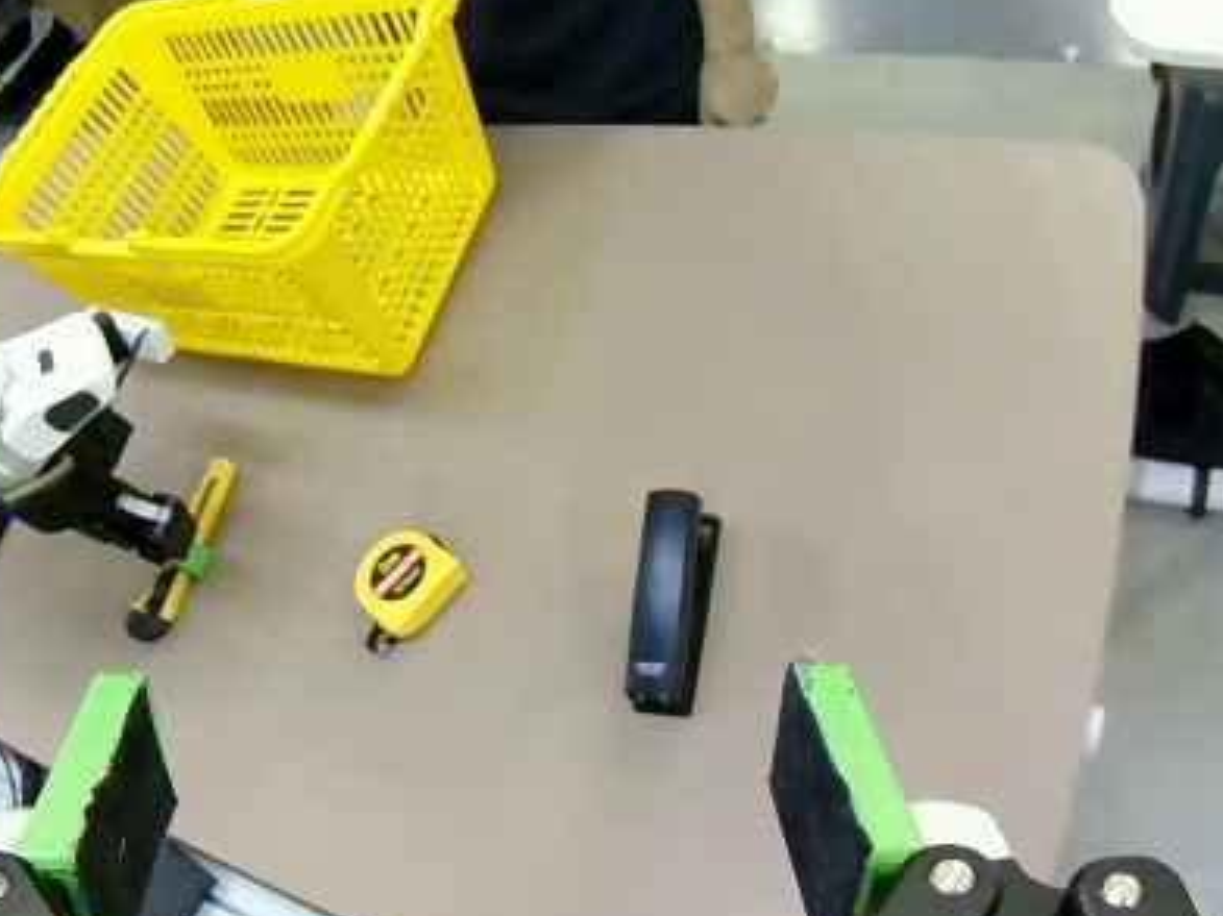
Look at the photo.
**Question:** Does the round yellow tape measure come after or before the image centre in a right-to-left scan? Format: JSON
**Answer:** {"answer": "after"}

**Question:** If the round yellow tape measure were knocked directly away from the black stapler, would it slide toward the left or right edge of the picture? Format: JSON
**Answer:** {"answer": "left"}

